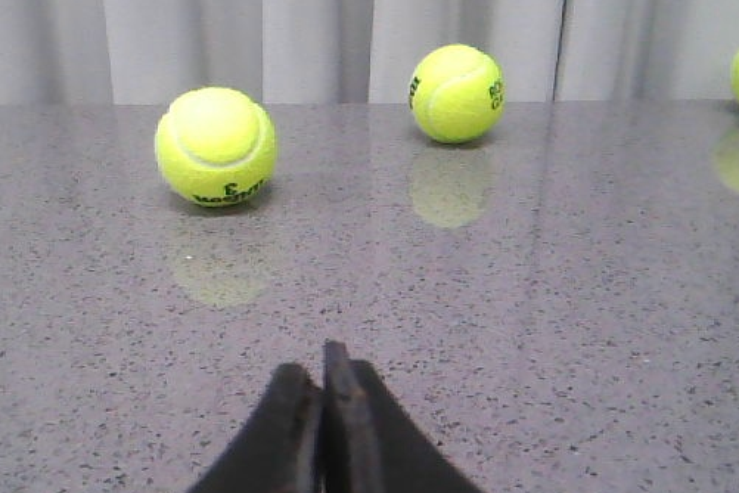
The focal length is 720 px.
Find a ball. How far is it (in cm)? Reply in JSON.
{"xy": [216, 138], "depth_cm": 38.4}
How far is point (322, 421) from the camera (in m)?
0.112
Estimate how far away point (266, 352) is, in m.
0.281
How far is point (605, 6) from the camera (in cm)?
61.0
